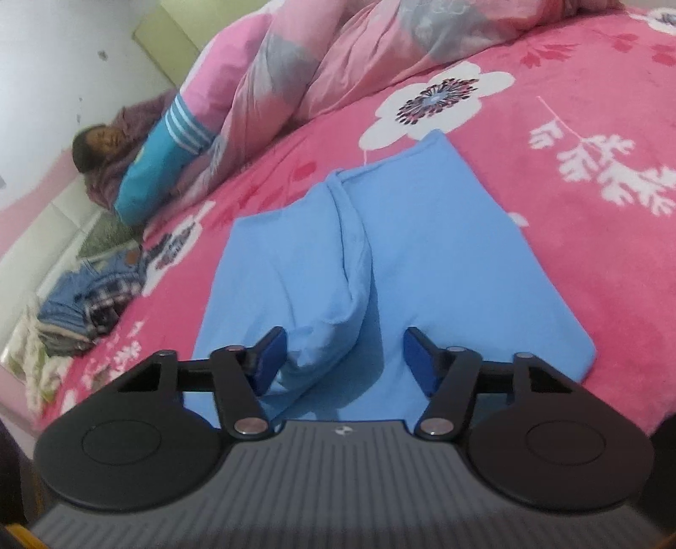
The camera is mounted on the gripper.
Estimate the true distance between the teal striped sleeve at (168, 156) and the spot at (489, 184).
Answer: Roughly 76 cm in a straight line.
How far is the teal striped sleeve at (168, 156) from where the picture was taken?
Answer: I'd say 69 cm.
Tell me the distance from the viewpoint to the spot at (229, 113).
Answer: I'd estimate 64 cm.
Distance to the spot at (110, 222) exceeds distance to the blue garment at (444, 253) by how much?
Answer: Around 70 cm deeper.
